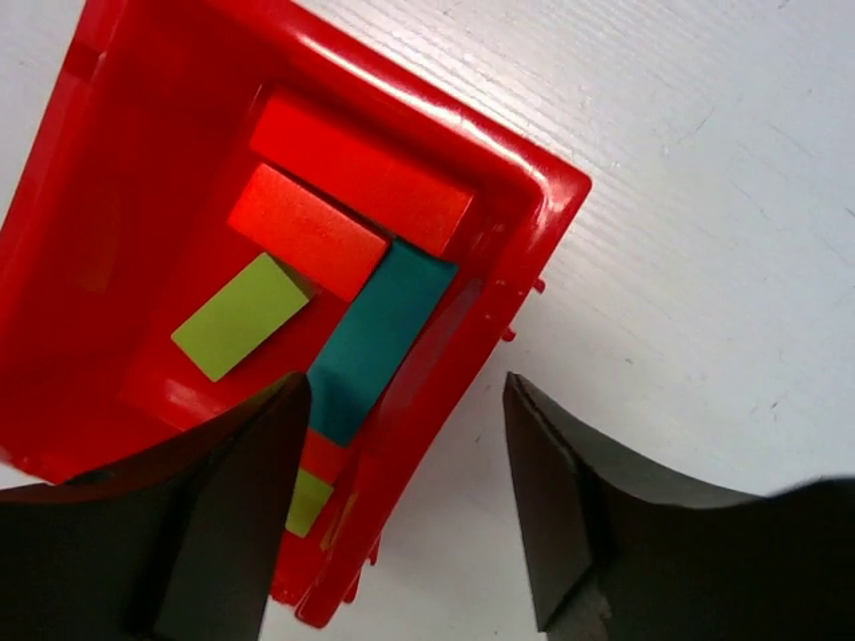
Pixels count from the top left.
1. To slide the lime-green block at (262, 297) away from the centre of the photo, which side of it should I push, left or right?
right
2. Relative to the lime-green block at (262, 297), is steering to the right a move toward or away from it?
away from
